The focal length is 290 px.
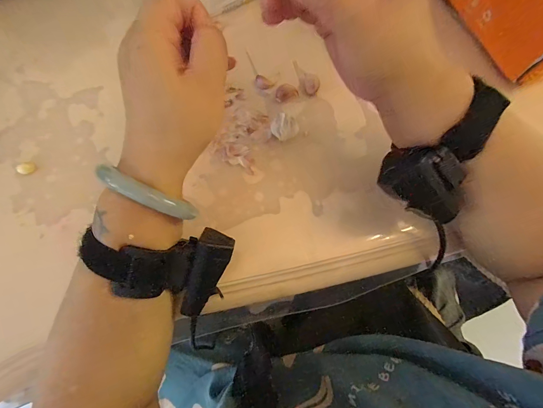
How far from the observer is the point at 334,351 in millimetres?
418

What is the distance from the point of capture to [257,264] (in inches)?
11.25

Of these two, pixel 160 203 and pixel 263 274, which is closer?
pixel 160 203

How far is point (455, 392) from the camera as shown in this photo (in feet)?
0.818

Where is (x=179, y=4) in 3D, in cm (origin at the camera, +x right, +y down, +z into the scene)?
(-6.0, -13.1, 19.5)

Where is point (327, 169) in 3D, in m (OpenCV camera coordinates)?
(0.058, -0.036, 0.310)

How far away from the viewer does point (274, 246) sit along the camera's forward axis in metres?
0.289

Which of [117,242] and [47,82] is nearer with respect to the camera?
[117,242]

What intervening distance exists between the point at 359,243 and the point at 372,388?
0.500 ft

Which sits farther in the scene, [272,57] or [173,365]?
[173,365]

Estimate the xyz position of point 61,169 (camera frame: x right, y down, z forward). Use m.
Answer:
(-0.218, -0.036, 0.303)

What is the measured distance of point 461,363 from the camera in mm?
265

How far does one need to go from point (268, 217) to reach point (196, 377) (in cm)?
34.9

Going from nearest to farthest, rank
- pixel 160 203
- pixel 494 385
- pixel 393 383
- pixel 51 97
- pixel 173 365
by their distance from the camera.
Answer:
pixel 160 203 < pixel 494 385 < pixel 393 383 < pixel 51 97 < pixel 173 365

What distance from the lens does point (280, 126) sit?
0.994 feet

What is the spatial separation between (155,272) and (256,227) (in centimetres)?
10.8

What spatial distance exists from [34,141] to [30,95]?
0.202ft

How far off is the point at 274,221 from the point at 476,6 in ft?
1.070

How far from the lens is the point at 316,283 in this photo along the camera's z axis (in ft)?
0.954

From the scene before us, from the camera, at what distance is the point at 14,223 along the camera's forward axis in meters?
0.288

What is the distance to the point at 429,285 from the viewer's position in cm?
62.0

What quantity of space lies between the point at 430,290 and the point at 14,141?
0.717m

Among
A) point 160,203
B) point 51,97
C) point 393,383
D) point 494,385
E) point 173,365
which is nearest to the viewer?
point 160,203
